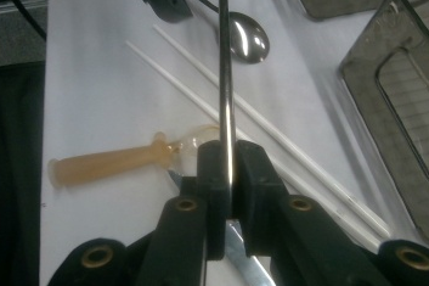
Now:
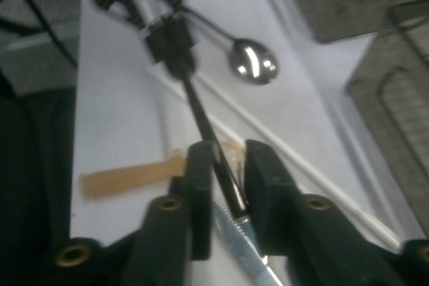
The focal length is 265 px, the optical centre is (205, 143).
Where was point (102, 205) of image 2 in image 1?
[76, 193]
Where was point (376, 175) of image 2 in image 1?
[367, 162]
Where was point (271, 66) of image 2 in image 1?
[262, 43]
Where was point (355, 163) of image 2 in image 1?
[347, 149]
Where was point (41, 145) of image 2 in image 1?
[7, 126]
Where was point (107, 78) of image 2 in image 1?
[80, 52]
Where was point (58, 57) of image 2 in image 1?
[30, 30]
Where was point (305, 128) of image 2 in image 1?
[296, 111]
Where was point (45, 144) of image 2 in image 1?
[11, 125]
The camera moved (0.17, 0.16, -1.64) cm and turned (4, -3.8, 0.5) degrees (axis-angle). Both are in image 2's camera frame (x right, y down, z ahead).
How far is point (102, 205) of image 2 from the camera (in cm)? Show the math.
Same point in image 1: (76, 193)
Lens distortion: small
Without the rotation = (76, 193) rotated by (-4, 3.8, -0.5) degrees = (96, 212)
Shift in y = 212 - 205 = 7 px, too small to triangulate
Depth ≈ 20.2 cm
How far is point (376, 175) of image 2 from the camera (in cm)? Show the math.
Same point in image 1: (367, 162)
Lens distortion: small
Without the rotation = (367, 162) rotated by (-4, 3.8, -0.5) degrees = (394, 180)
Shift in x = 394 - 376 = 18 px
Pixels from centre = 394 - 205 = 189 px
Depth = (focal length * move right - pixels from centre * move ahead) / shift = (265 * 0.17 - 189 * (-1.64)) / 18 = (45.05 - (-309.96)) / 18 = 355.01 / 18 = 19.7 cm
